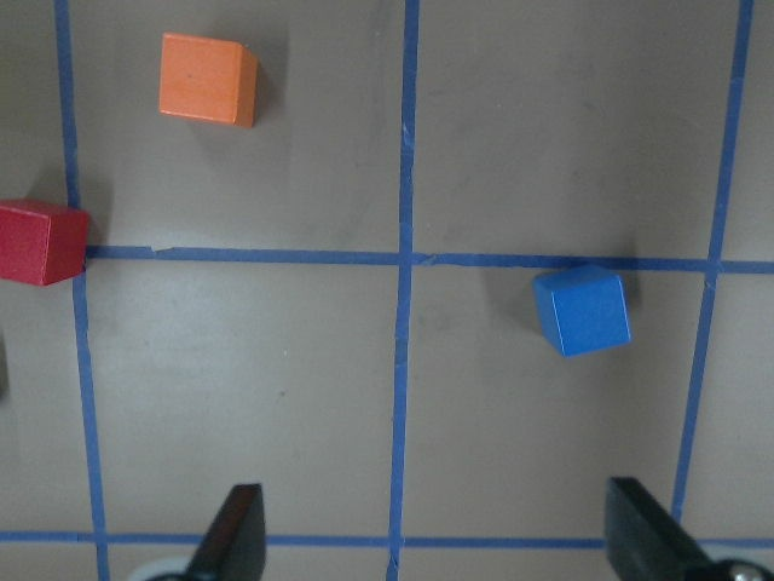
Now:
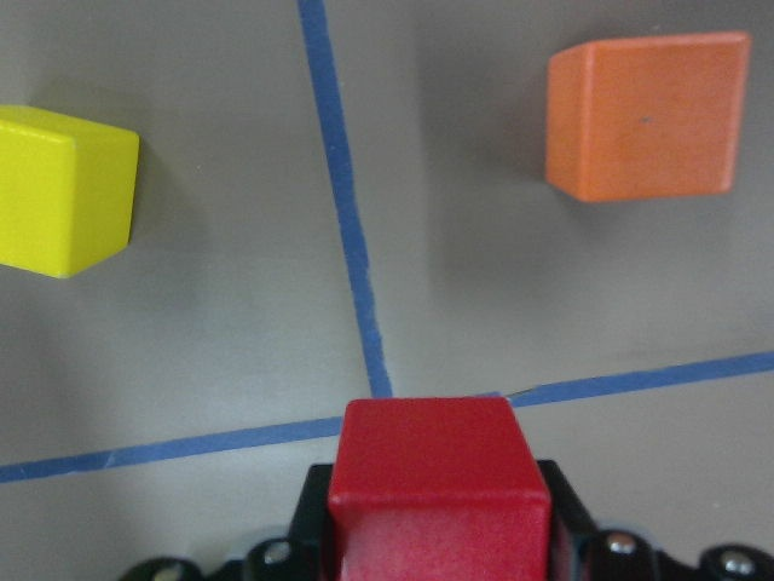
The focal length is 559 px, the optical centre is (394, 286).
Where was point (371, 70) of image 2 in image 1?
[91, 35]
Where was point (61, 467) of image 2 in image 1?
out of view
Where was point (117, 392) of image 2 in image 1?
out of view
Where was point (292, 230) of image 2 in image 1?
[34, 118]
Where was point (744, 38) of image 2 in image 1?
[240, 45]
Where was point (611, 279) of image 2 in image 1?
[221, 185]
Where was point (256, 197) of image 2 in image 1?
[15, 95]
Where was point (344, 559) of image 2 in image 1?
out of view
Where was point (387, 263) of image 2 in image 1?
[89, 149]
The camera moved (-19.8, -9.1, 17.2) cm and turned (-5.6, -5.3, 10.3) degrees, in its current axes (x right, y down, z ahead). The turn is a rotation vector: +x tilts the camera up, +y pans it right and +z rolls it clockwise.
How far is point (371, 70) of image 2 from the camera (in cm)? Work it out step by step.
In image 1: (91, 35)
Lens distortion: small
Without the rotation = (91, 35) rotated by (5.6, 5.3, -10.3) degrees = (99, 35)
Disparity in x = 99 − 371 = -272 px
Pixels from centre = 99 − 394 = -295 px
Depth = (focal length × move right − pixels from centre × move ahead) / disparity = (559 × (-19.8) − (-295) × 17.2) / (-272) = (-11068.2 − (-5074)) / (-272) = -5994.2 / (-272) = 22.0 cm
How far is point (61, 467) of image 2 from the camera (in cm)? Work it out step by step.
In image 1: out of view, so can't triangulate
Depth ≈ 27.7 cm
